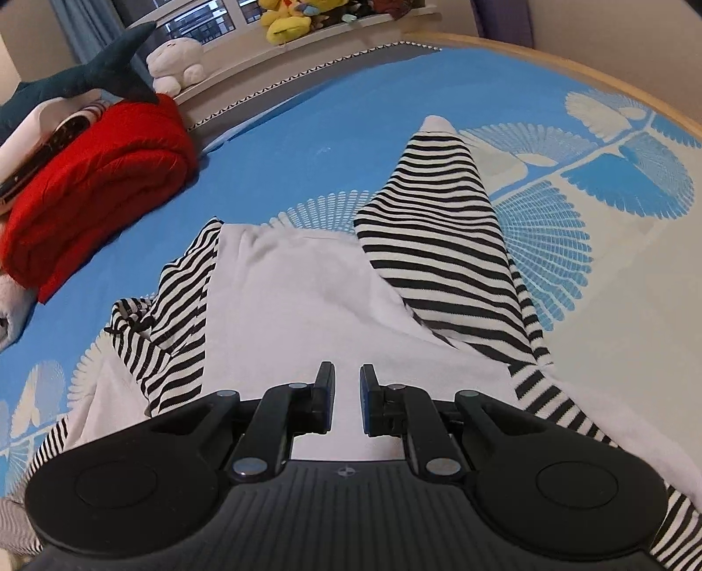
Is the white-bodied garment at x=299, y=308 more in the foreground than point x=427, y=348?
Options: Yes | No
No
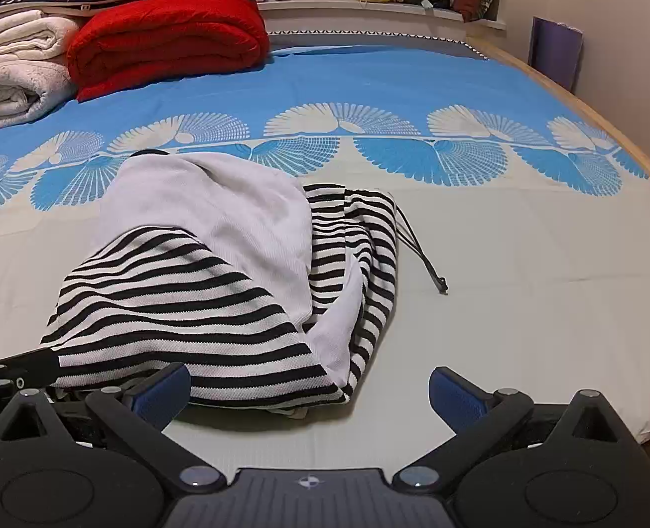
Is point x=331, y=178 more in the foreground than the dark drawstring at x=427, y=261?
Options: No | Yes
No
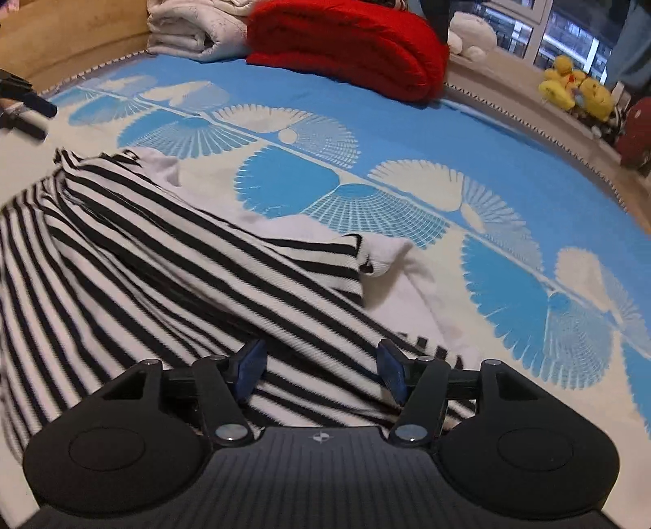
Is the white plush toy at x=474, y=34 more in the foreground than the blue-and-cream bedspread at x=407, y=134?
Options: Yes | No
No
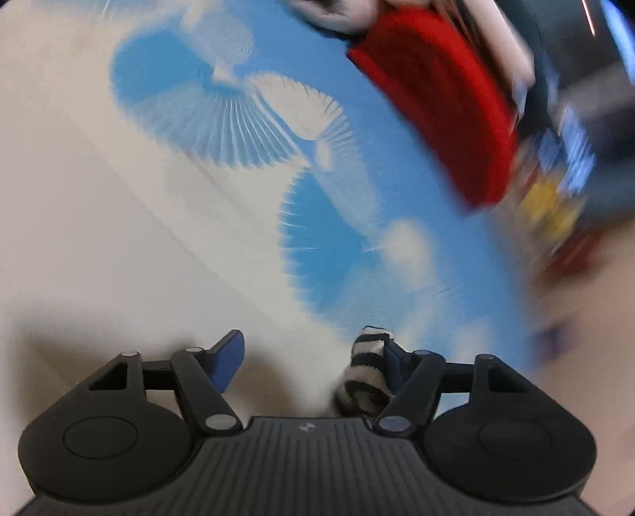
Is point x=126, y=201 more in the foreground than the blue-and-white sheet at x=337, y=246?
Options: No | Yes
Yes
